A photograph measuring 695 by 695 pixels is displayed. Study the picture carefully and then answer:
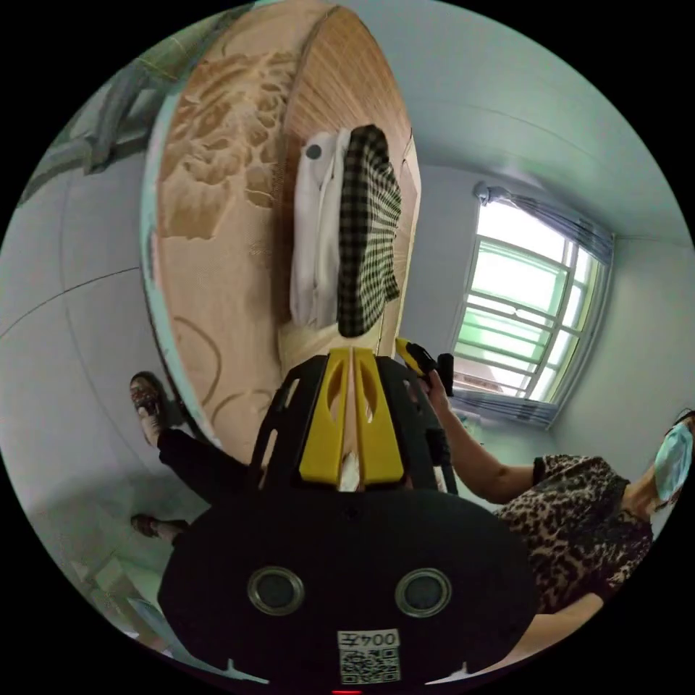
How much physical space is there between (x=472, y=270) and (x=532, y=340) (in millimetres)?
1411

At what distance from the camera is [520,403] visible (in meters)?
2.45

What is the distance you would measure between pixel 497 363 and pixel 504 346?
0.28 metres

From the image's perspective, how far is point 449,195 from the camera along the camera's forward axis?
194.9cm

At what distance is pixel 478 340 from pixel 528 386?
1.23 m

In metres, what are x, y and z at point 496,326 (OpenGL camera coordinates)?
(2.072, 0.393, -2.445)

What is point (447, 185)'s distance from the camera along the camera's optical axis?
190.4 cm

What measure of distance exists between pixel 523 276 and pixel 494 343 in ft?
3.44

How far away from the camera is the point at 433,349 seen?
2.79 meters

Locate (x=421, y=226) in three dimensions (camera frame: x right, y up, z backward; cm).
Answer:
(91.7, 162.1, -221.5)

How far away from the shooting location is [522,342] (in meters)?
2.36

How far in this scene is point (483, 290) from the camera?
2.31m

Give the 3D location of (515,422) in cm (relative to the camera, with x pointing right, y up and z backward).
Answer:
(270.9, -110.0, -257.6)

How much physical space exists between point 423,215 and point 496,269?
1192mm

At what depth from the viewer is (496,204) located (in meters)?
1.80

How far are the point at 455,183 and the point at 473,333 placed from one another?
6.806ft

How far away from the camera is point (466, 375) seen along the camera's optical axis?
2897mm

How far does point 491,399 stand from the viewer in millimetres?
2646
